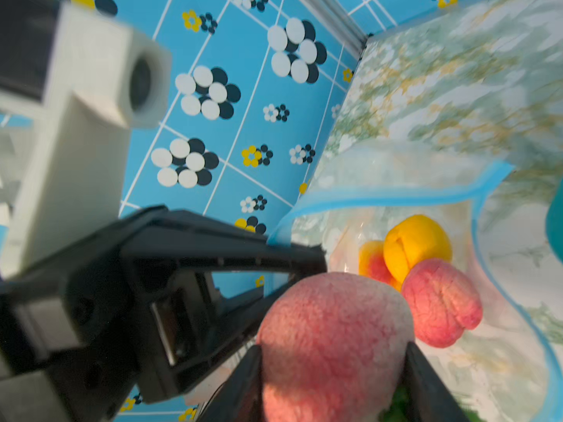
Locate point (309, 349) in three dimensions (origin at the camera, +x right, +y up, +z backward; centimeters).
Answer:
(0.9, -3.8, -7.6)

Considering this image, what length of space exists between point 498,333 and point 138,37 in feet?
1.097

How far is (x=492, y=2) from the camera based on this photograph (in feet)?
1.135

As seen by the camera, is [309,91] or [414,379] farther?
[309,91]

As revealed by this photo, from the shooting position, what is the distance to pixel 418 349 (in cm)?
8.1

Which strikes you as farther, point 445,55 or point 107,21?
point 445,55

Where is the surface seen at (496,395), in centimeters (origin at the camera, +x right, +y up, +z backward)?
(19.8, -16.0, -21.2)

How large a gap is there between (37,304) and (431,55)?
1.767 ft

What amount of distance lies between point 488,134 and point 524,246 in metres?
0.139

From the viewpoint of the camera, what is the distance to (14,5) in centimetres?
9.0

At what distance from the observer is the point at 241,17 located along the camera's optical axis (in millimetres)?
534

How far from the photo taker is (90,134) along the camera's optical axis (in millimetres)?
107

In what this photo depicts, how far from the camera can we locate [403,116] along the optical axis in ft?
1.380

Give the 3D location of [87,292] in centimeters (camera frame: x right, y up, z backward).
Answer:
(-5.8, -2.3, -9.0)

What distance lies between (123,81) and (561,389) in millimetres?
341

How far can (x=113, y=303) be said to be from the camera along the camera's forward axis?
3.92 inches

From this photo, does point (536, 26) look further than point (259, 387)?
Yes

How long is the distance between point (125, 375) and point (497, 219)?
335mm

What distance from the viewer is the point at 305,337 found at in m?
0.078

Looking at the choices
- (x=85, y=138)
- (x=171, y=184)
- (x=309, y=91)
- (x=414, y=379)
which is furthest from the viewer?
(x=309, y=91)

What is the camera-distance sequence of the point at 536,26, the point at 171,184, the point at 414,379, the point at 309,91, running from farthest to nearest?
the point at 309,91 > the point at 171,184 > the point at 536,26 > the point at 414,379

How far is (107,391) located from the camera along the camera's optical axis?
0.108 metres

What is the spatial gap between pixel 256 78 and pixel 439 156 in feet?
1.346
